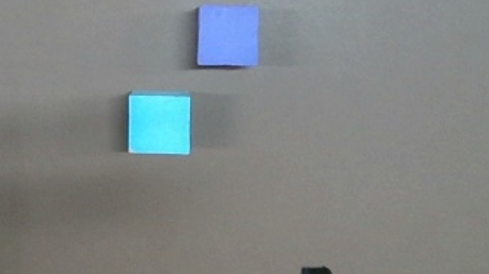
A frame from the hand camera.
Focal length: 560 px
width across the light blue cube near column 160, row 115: 6 centimeters.
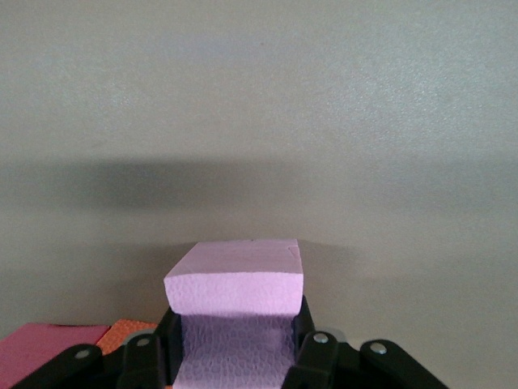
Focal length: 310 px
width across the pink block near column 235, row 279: 6 centimeters.
